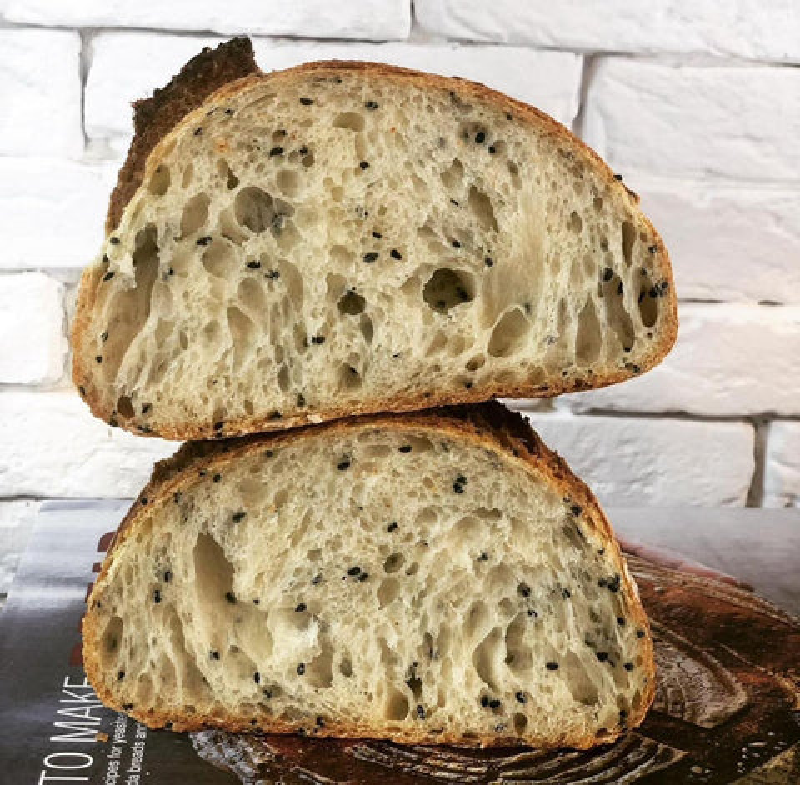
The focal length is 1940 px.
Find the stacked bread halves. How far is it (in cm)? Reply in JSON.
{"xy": [364, 409], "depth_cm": 48.4}
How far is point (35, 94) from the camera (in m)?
0.644
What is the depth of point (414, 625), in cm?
51.2
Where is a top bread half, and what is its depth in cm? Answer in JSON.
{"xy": [359, 254], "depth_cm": 48.1}
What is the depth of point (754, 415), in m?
0.705
